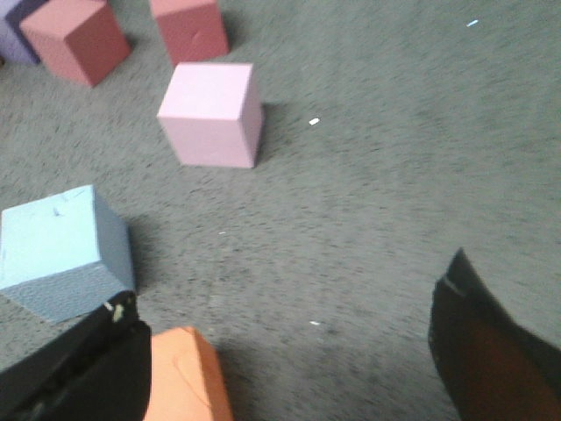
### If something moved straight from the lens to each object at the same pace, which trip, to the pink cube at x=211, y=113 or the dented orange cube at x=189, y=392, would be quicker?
The dented orange cube

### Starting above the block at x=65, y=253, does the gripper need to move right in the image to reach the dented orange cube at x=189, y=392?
Yes

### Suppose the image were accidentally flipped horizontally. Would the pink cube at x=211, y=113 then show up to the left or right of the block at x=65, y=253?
Left

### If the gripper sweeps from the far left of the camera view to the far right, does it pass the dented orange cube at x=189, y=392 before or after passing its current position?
Before

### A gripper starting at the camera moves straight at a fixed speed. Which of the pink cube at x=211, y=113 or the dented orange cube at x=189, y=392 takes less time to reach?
The dented orange cube

